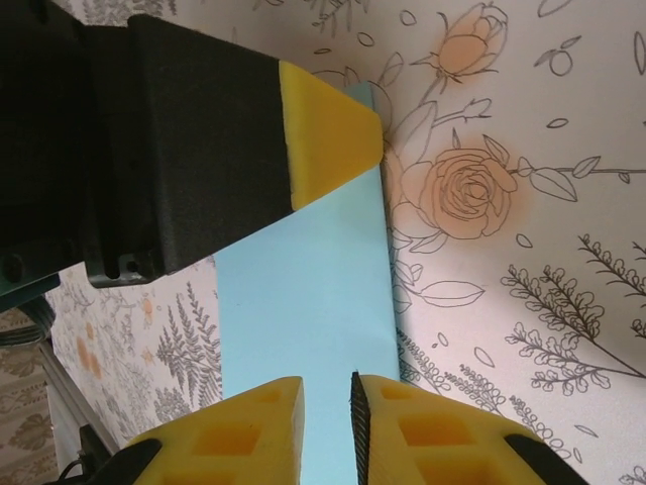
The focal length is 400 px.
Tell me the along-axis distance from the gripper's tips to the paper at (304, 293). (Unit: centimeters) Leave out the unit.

7

